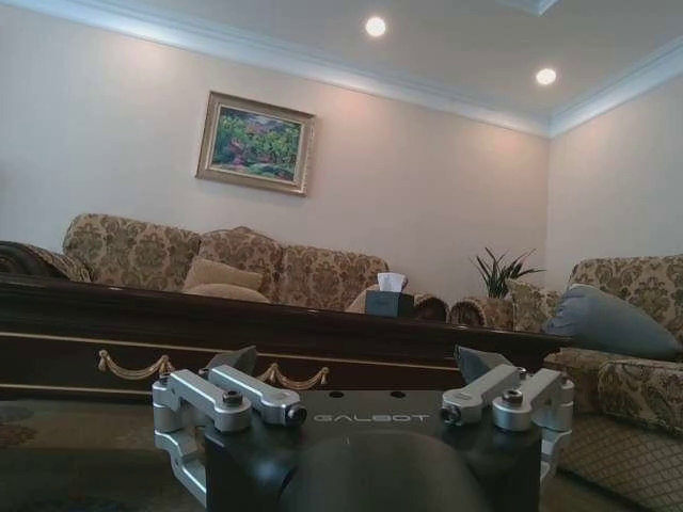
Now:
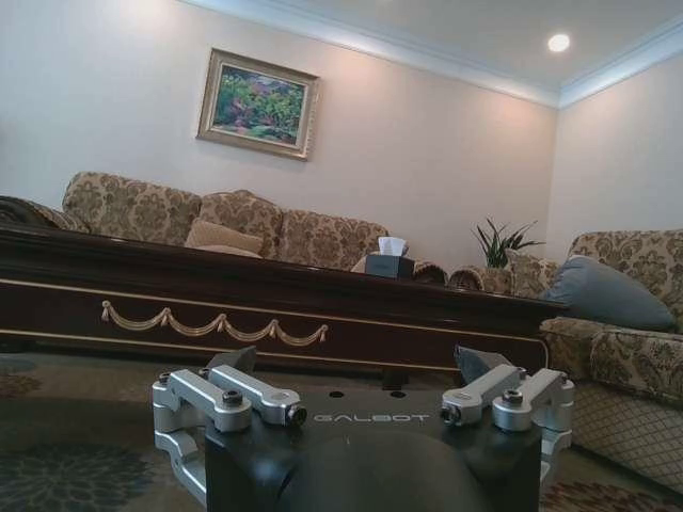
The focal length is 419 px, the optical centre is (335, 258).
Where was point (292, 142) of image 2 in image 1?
[290, 178]
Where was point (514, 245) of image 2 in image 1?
[514, 274]
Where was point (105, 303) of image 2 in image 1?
[102, 352]
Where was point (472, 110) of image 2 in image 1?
[465, 142]
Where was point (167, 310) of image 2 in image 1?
[165, 358]
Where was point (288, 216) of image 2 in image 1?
[287, 251]
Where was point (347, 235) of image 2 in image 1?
[346, 268]
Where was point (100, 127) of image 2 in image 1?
[101, 169]
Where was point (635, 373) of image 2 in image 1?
[645, 406]
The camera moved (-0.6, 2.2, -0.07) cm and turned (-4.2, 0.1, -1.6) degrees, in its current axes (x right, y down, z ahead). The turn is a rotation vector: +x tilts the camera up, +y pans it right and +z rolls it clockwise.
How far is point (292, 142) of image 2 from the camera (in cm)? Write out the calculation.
In image 1: (290, 178)
Lens distortion: small
Without the rotation = (290, 178) rotated by (4.2, -0.1, 1.6) degrees = (291, 144)
Shift in y = 144 - 142 = 2 px, too small to triangulate
Depth ≈ 311.0 cm
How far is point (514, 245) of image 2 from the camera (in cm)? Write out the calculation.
In image 1: (514, 274)
Lens distortion: small
Without the rotation = (514, 274) rotated by (4.2, -0.1, 1.6) degrees = (513, 248)
Shift in y = 248 - 245 = 3 px, too small to triangulate
Depth ≈ 311.8 cm
